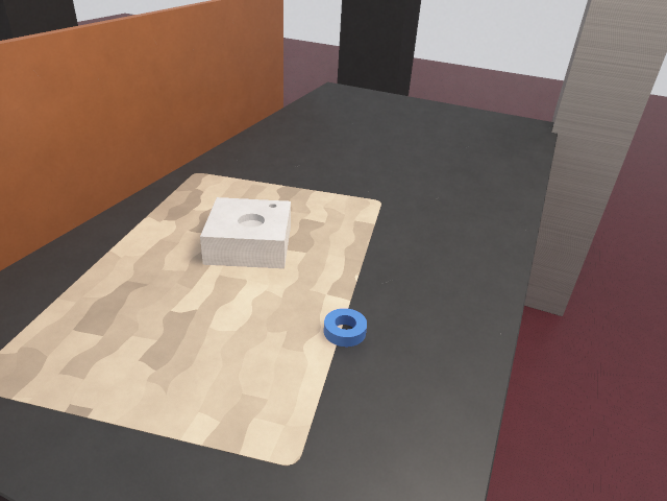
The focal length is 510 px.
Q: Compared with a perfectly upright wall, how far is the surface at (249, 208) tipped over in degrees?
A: 89 degrees
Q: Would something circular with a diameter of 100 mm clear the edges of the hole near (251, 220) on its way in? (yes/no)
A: No
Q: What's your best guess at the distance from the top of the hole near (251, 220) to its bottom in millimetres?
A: 14 mm
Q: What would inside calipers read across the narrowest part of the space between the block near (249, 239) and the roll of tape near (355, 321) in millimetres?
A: 154 mm
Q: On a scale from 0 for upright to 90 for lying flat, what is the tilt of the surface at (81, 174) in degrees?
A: 0 degrees
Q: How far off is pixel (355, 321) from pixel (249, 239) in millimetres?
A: 236 mm
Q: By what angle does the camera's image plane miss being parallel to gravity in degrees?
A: 34 degrees
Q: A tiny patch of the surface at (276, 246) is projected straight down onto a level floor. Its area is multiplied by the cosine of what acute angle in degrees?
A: 90 degrees
